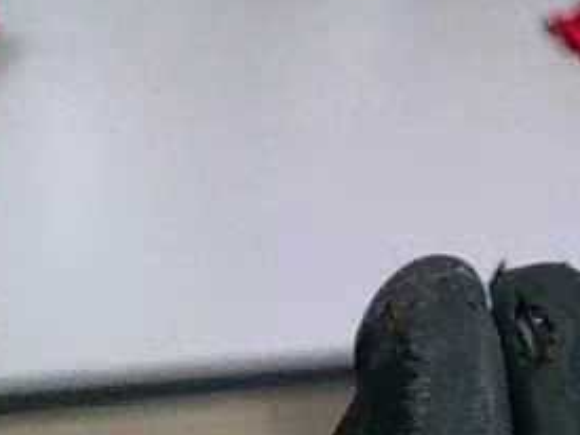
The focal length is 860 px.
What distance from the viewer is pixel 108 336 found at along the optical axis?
0.326 m

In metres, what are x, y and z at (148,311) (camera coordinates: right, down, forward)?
(-0.053, 0.036, 0.342)

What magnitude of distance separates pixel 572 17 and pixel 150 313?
0.533m

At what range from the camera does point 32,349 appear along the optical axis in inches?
12.54

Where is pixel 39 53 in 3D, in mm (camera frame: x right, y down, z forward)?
(-155, -103, 572)

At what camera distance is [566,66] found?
66.3 cm

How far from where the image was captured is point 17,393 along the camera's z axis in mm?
302

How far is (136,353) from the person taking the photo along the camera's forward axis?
0.318 metres

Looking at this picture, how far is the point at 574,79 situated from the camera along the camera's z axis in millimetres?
630

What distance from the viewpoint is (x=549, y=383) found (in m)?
0.068

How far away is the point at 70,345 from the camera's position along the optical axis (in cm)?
32.2

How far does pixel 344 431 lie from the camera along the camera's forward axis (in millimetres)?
72

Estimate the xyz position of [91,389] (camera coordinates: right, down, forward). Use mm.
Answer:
(-66, 59, 306)
